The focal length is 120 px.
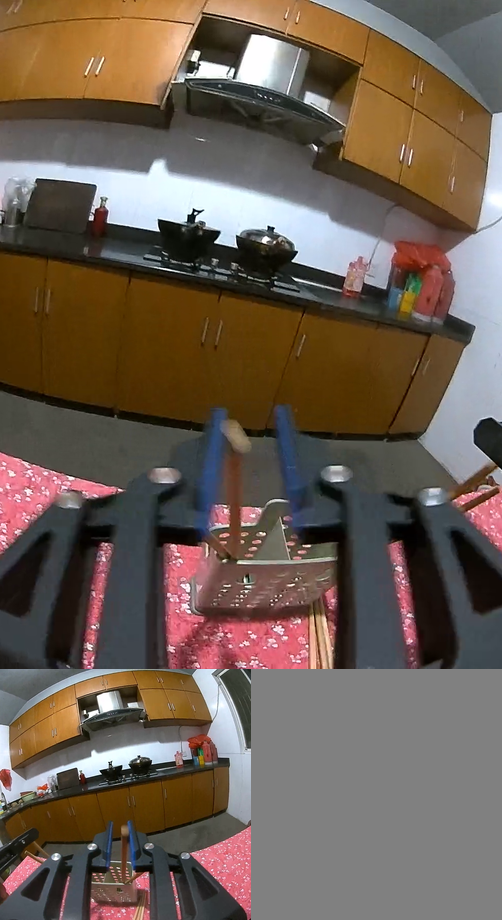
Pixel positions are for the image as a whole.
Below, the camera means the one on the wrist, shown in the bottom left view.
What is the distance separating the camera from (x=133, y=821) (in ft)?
4.707

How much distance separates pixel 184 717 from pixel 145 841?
184.4cm

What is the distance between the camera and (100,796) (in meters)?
1.350

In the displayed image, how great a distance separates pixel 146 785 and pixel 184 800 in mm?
536

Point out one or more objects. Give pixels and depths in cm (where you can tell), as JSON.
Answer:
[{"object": "perforated metal utensil holder", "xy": [114, 883], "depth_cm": 18.1}, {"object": "tablecloth", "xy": [226, 862]}]

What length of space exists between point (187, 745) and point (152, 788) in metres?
1.158

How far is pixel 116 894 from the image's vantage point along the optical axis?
0.655ft

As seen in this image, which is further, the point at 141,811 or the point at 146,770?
the point at 146,770

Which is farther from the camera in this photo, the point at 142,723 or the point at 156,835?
the point at 142,723

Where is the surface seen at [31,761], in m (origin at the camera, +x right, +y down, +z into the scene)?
(-1.738, -0.629, 1.618)

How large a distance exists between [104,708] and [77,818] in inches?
60.89

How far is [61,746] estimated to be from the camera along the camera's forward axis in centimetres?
157.3

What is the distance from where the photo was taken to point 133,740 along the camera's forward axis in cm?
172.4

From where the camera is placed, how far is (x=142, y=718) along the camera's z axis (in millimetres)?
1550

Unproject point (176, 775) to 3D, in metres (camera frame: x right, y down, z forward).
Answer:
(0.596, -0.220, 1.292)

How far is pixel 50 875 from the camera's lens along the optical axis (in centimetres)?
4.8

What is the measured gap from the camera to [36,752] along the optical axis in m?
1.392
